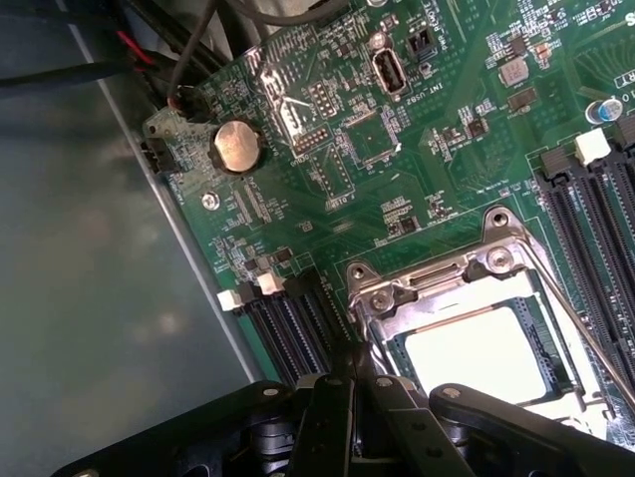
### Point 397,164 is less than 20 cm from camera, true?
Yes

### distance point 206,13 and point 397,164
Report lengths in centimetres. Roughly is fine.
approx 8 cm

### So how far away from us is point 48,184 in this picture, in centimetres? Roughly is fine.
It's about 12 cm away.

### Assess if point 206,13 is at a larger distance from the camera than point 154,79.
No

